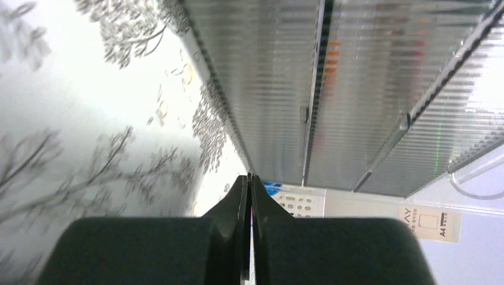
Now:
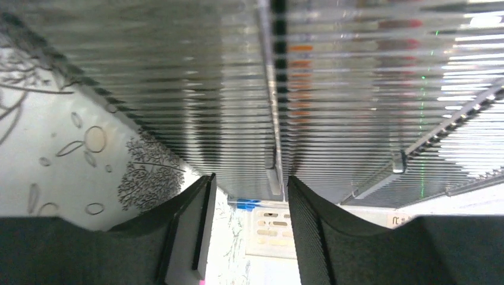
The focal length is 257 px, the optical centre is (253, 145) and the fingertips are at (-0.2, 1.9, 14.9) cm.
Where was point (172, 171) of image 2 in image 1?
[220, 126]
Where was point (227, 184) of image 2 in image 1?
[256, 160]
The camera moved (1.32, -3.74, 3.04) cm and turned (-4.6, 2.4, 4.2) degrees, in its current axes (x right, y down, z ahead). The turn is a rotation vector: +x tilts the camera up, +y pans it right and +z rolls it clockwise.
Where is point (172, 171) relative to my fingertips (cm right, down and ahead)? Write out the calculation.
Same point in image 1: (220, 126)
Lens distortion: small
With the camera's turn undone = (220, 126) rotated by (4.6, -2.4, -4.2) degrees = (207, 108)
Parallax in y = 108 - 171 = -63 px
Pixels from centre = 108 - 145 = -37 px
Depth = (focal length * move down - pixels from centre * move ahead) / parallax = (257 * (-3.74) - (-37) * 3.04) / (-63) = (-961.18 - (-112.48)) / (-63) = -848.7 / (-63) = 13.5 cm
Right of the camera = (x - centre x) * depth / focal length = (172 - 253) * 13.5 / 257 = -4.3 cm
Down from the camera = (y - centre y) * depth / focal length = (171 - 145) * 13.5 / 257 = 1.4 cm
Offset = (right, down, depth) - fingertips = (-4.3, 1.4, 13.5) - (-0.2, 1.9, 14.9) = (-4.1, -0.5, -1.4) cm
Is that point where the fingertips would close? maybe
